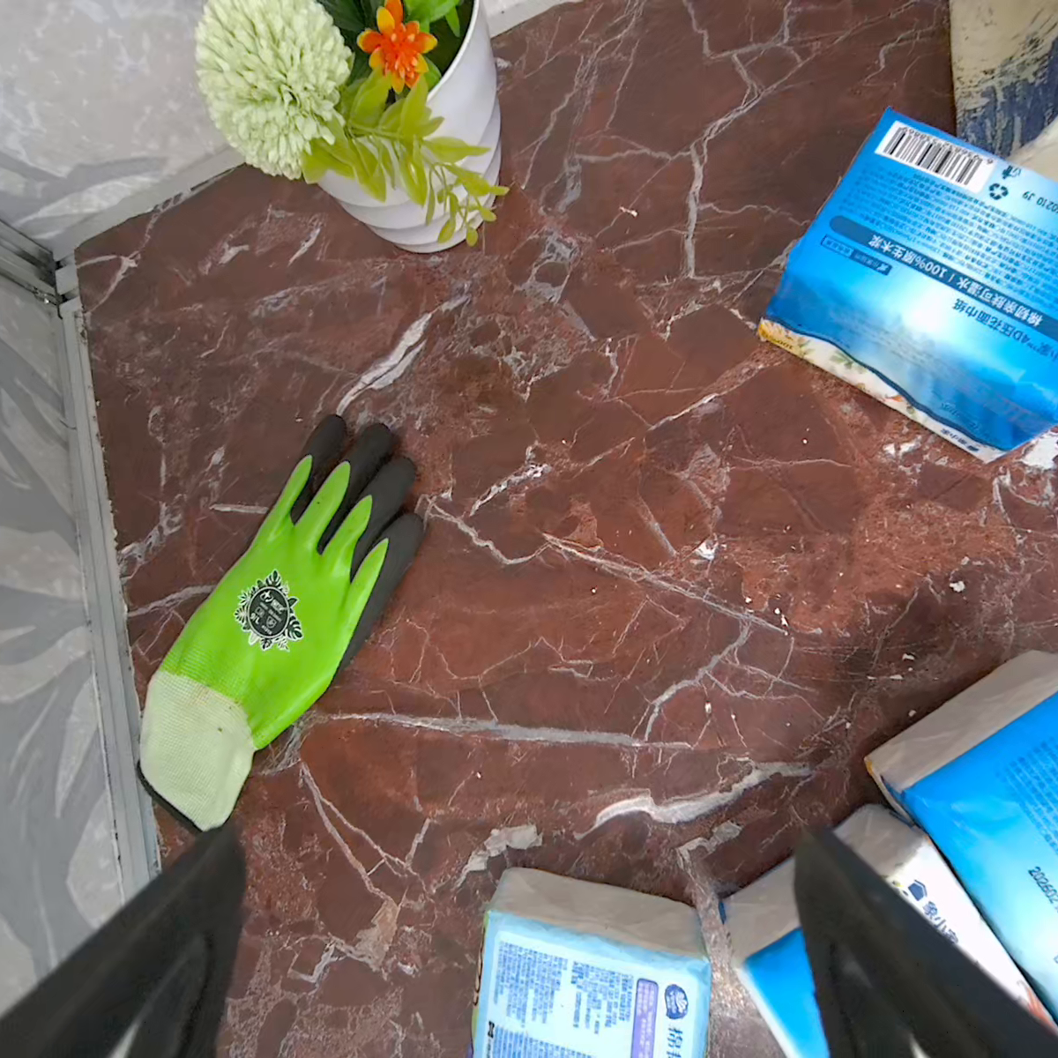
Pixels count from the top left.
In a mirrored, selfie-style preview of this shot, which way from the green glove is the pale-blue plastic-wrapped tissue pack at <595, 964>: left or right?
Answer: Left.
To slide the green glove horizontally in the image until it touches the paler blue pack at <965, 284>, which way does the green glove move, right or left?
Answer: Right.
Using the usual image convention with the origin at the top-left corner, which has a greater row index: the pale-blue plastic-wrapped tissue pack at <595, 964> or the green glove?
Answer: The pale-blue plastic-wrapped tissue pack.
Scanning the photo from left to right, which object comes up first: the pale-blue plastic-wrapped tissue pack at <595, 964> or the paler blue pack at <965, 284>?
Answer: The pale-blue plastic-wrapped tissue pack.
